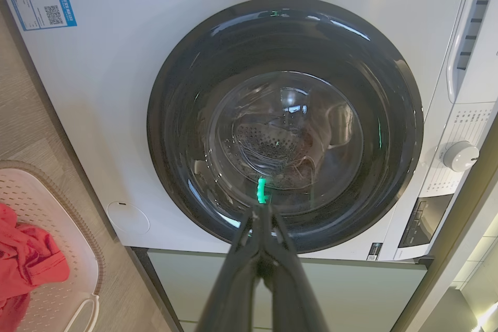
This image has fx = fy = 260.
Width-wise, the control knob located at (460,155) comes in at 4.8 cm.
